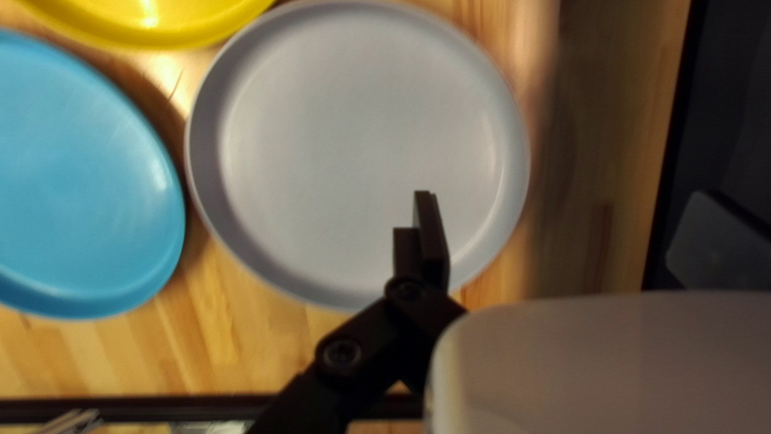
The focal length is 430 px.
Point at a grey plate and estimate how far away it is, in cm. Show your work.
Position in the image: (361, 144)
Edge pixels: (186, 156), (529, 156)
Span in the image = 529 - 186 = 343 px
Actual span ≈ 24.8 cm
Distance from the camera = focal length · actual span / span in the image = 430 · 24.8 / 343 = 31.1 cm
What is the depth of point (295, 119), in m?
0.318
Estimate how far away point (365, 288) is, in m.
0.374
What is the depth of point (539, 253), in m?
0.357
